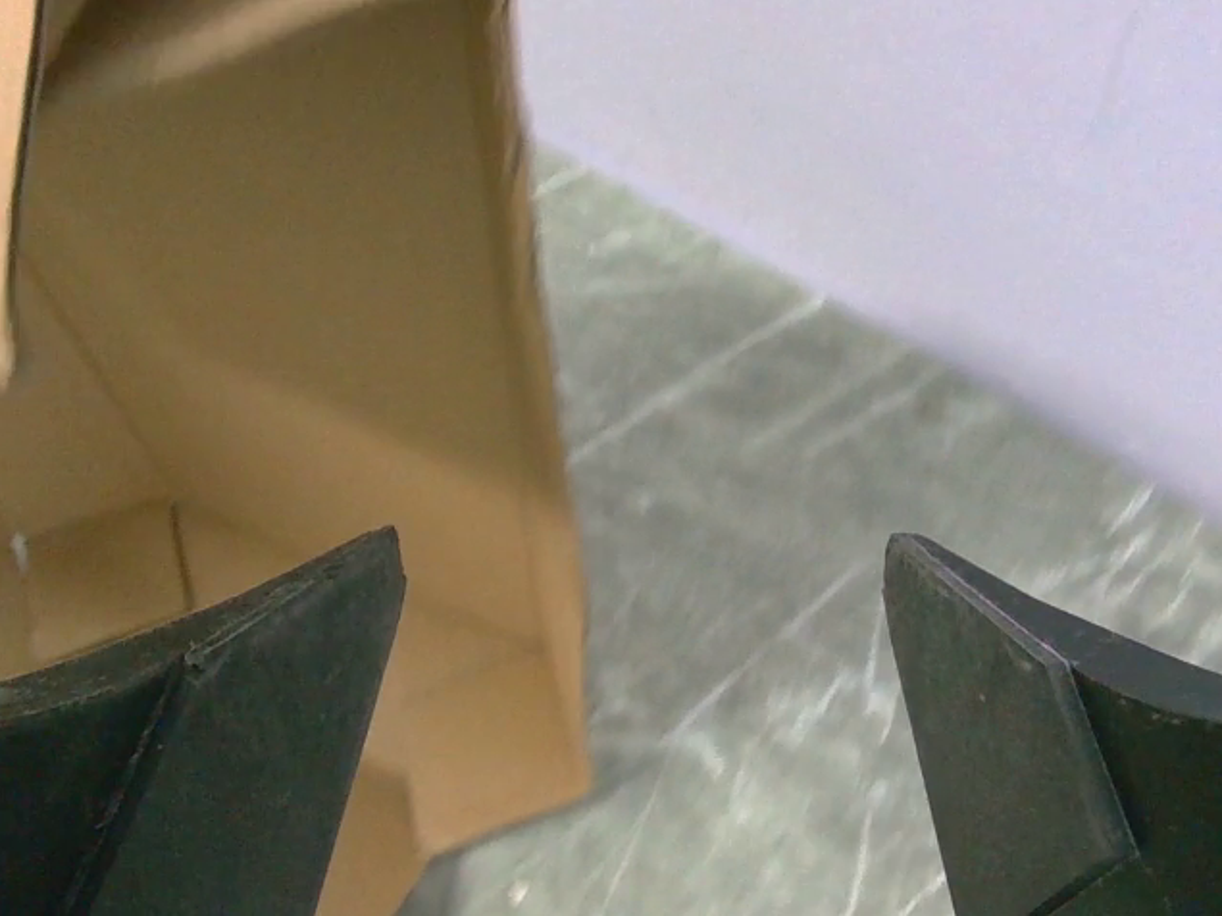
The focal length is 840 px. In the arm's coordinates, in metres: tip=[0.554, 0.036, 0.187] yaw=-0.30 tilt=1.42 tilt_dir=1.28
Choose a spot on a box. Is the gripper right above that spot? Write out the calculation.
Box: pixel (199, 368)
Where the gripper would land: (676, 755)
Offset right in the picture: about -0.152 m
Offset up in the picture: about 0.101 m
Picture right, in the arm's axes = (cos(yaw), sin(yaw)) = (cos(-0.30), sin(-0.30)) = (0.955, -0.296)
Picture up, in the arm's axes = (-sin(yaw), cos(yaw)) = (0.296, 0.955)
Move = offset right * picture right + offset up * picture up = -0.152 * (0.955, -0.296) + 0.101 * (0.296, 0.955) = (-0.115, 0.141) m
Goal = tip + move = (0.554, 0.036) + (-0.115, 0.141) = (0.439, 0.177) m
Length of the move = sqrt((-0.115)^2 + 0.141^2) = 0.182 m
Lined up (within 0.02 m)? 0.182 >= 0.02, so no
